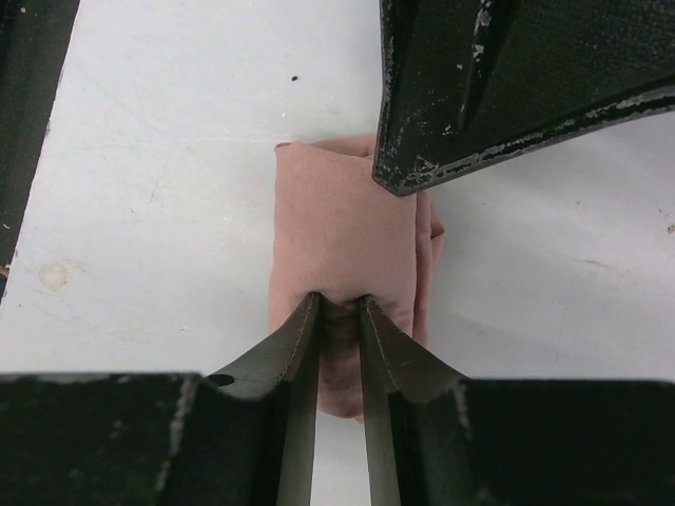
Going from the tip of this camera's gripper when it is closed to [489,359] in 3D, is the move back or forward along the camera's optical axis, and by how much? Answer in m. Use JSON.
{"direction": "forward", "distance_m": 0.035}

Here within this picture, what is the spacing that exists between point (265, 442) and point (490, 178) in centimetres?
14.3

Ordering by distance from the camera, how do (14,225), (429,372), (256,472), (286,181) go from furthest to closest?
(14,225) → (286,181) → (429,372) → (256,472)

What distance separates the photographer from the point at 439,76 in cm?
8.8

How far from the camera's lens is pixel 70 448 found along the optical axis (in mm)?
31

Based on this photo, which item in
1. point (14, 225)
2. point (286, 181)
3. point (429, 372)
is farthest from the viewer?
point (14, 225)

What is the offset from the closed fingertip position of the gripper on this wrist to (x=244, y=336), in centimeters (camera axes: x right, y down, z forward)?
(-3.9, 1.7, 2.1)

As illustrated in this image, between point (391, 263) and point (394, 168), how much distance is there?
0.126 ft

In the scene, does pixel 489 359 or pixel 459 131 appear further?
pixel 489 359

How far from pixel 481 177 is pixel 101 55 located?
0.484 feet

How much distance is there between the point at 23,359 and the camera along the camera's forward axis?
0.164 metres

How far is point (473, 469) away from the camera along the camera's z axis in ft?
0.103

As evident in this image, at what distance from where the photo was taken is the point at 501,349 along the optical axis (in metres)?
0.184

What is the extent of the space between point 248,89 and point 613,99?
0.398 feet

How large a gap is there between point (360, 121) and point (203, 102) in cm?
5.8

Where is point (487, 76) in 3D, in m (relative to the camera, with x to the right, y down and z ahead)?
(0.028, -0.035, 0.080)

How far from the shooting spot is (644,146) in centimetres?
16.9

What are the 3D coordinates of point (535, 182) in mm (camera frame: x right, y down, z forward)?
(79, -30, 168)

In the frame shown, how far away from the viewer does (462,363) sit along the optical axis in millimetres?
183

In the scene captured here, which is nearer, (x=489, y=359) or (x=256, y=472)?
(x=256, y=472)

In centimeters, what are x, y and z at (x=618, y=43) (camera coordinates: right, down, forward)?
(4.2, -3.2, 6.2)

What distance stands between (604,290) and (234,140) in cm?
17.0

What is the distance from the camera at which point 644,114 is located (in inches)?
2.53

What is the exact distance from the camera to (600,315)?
18.5 centimetres

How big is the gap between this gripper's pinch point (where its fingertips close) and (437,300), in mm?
49

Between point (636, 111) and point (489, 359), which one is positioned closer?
point (636, 111)

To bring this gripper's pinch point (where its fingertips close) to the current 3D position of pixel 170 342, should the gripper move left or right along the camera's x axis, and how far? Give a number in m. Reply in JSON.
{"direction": "left", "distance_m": 0.069}
